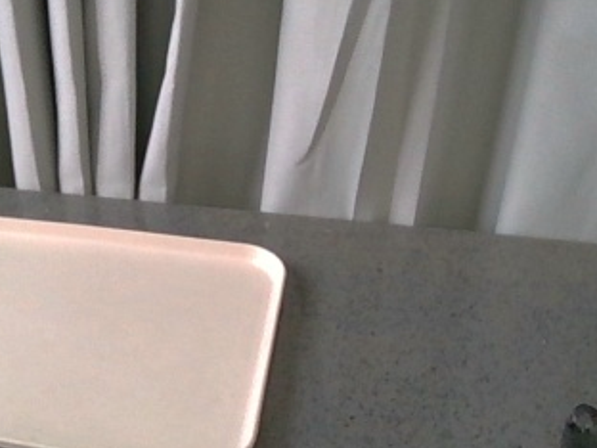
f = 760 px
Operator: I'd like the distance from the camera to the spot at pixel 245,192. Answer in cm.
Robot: Roughly 66 centimeters from the viewpoint.
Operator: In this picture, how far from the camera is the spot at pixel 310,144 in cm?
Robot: 60 centimeters.
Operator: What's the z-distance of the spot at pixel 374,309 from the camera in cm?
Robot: I'd say 54 centimeters.
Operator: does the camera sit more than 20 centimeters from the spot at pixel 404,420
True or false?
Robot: True
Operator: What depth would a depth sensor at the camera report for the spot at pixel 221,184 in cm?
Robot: Somewhere near 66 centimeters.
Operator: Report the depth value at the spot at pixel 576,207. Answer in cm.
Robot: 62 centimeters, roughly.
